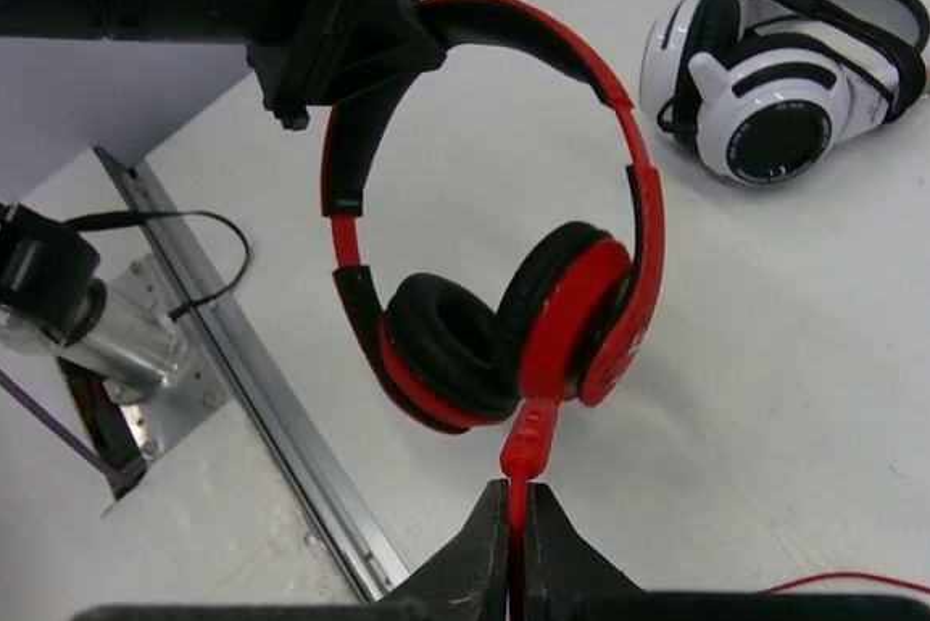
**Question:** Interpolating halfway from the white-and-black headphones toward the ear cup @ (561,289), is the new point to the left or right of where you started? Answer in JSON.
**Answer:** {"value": "left"}

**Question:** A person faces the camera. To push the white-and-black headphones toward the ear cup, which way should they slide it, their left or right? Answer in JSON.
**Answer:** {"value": "right"}

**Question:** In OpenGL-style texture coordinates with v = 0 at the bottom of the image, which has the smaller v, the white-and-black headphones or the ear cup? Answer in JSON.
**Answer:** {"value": "the ear cup"}

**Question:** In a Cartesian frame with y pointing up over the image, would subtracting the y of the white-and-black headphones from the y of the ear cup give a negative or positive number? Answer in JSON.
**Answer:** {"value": "negative"}

